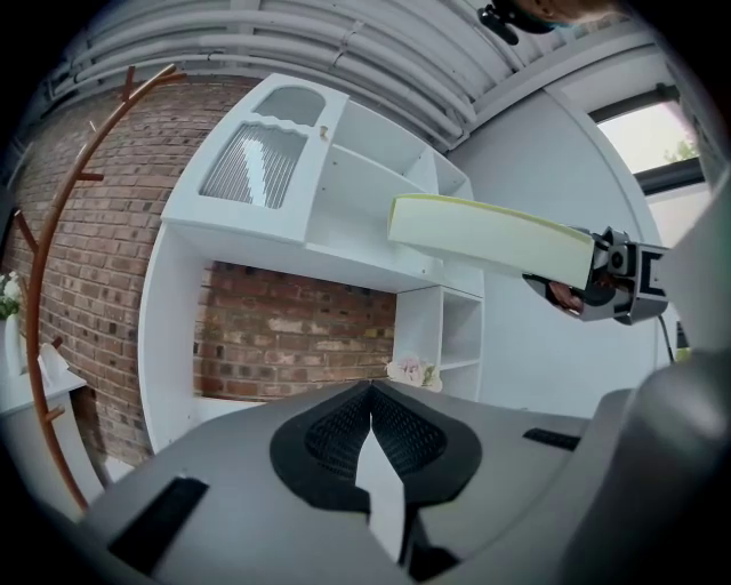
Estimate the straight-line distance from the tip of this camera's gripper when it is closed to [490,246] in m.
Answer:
0.175

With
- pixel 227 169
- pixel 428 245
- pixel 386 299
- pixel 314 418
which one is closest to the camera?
pixel 314 418

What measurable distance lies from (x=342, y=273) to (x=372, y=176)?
0.332 m

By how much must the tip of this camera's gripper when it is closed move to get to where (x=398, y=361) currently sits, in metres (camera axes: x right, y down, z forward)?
(0.077, 0.134, 0.347)

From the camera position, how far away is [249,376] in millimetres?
500

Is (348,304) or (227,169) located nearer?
(227,169)

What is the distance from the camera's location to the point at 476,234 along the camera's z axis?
16.8cm

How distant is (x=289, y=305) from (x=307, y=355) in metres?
0.198

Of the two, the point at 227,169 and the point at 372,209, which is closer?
the point at 227,169

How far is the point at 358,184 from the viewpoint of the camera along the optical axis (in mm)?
535

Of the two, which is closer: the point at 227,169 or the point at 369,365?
the point at 227,169

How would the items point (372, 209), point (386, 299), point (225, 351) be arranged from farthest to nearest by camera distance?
point (386, 299), point (372, 209), point (225, 351)

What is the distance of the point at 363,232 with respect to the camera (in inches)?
27.16

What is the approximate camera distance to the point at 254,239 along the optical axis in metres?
0.303

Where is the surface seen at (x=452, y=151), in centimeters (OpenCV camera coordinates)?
(78.0, -130.6, 121.8)

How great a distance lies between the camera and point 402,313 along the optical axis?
664 mm

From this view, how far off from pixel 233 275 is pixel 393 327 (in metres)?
0.687

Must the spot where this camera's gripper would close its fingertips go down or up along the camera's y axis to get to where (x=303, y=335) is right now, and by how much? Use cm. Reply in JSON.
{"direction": "down", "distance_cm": 9.9}

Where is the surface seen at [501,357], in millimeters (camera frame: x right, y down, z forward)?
(724, 340, 765)

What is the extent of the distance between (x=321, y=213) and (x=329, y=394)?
65.8 cm

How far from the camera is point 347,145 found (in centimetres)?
63.6

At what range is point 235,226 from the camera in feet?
0.859

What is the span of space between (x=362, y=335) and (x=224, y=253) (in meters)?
0.573

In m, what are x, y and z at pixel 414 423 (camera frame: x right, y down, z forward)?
(0.021, 0.060, 0.068)

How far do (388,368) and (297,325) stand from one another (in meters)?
0.359

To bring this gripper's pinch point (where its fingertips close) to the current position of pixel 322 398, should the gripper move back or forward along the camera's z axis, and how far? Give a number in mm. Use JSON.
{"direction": "back", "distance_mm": 25}

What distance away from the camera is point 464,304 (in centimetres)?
69.9
